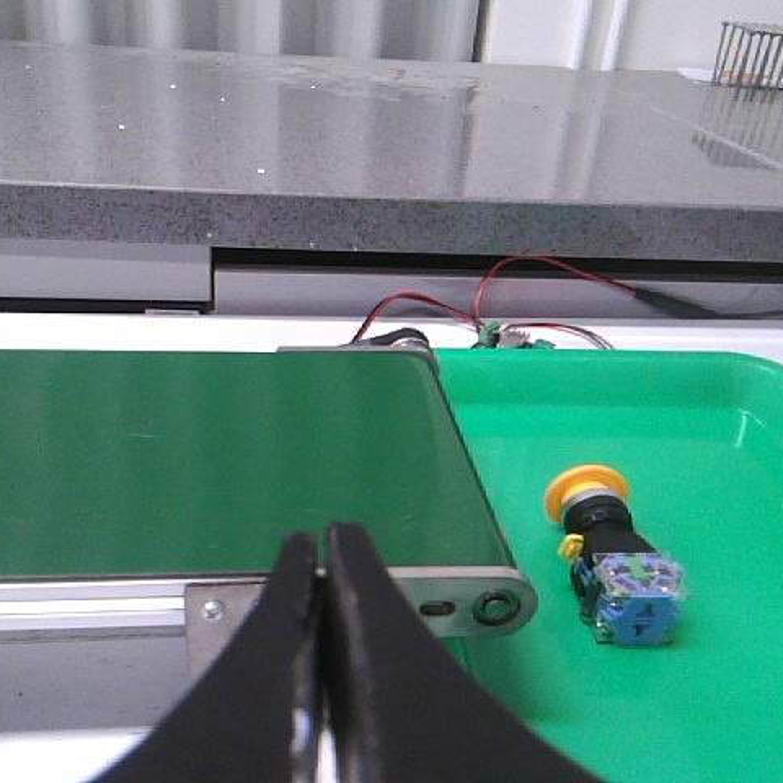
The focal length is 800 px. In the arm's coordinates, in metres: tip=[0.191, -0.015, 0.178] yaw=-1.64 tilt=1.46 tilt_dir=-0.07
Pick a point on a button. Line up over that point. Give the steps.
Button: pixel (612, 557)
Going straight down, the gripper lands: below the picture
Error right in the picture ≈ 0.114 m
Error up in the picture ≈ 0.169 m
Picture right, in the arm's axes = (cos(yaw), sin(yaw)) = (cos(-1.64), sin(-1.64)) = (-0.069, -0.998)
Picture up, in the arm's axes = (-sin(yaw), cos(yaw)) = (0.998, -0.069)
Move = error right × picture right + error up × picture up = 0.114 × (-0.069, -0.998) + 0.169 × (0.998, -0.069) = (0.161, -0.125) m
Target = tip + move = (0.191, -0.015) + (0.161, -0.125) = (0.352, -0.140) m
Distance to move = √(0.161² + (-0.125)²) = 0.204 m
Lined up before moving (within 0.02 m)? 0.204 ≥ 0.02, so no
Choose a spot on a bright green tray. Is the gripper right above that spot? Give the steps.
Bright green tray: pixel (747, 442)
Going straight down, the gripper lands: below the picture
Error right in the picture ≈ 0.238 m
Error up in the picture ≈ 0.303 m
Picture right, in the arm's axes = (cos(yaw), sin(yaw)) = (cos(-1.64), sin(-1.64)) = (-0.069, -0.998)
Picture up, in the arm's axes = (-sin(yaw), cos(yaw)) = (0.998, -0.069)
Move = error right × picture right + error up × picture up = 0.238 × (-0.069, -0.998) + 0.303 × (0.998, -0.069) = (0.286, -0.258) m
Target = tip + move = (0.191, -0.015) + (0.286, -0.258) = (0.477, -0.273) m
Distance to move = √(0.286² + (-0.258)²) = 0.385 m
Lined up (within 0.02 m)? 0.385 ≥ 0.02, so no
